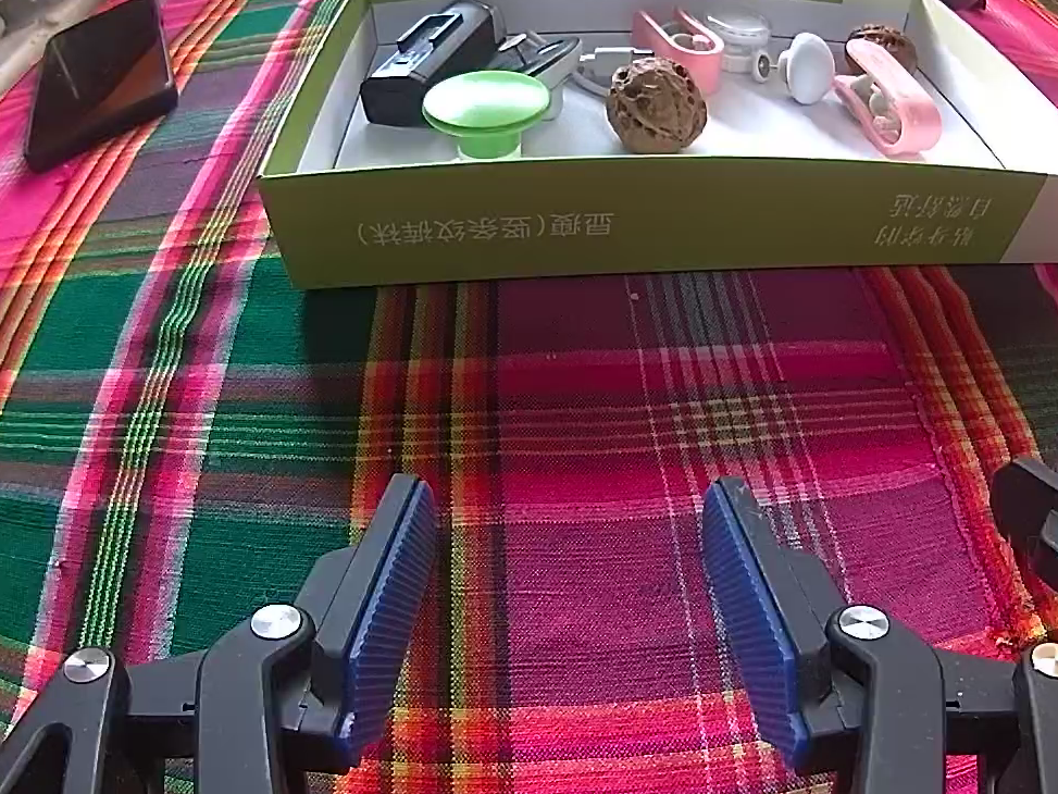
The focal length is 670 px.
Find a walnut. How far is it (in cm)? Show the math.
Location: (655, 107)
Endpoints: (615, 130), (694, 83)
Size in the image = √((694 − 615)² + (130 − 83)²) = 92 px
True size ≈ 2.7 cm
Distance from the camera = focal length × true size ÷ size in the image = 670 × 2.7 ÷ 92 = 19.7 cm
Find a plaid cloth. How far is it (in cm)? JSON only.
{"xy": [81, 417], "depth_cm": 13.8}
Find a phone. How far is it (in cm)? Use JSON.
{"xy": [106, 77], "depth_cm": 24.2}
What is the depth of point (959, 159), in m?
0.21
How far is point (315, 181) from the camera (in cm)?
13.7
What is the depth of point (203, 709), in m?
0.06
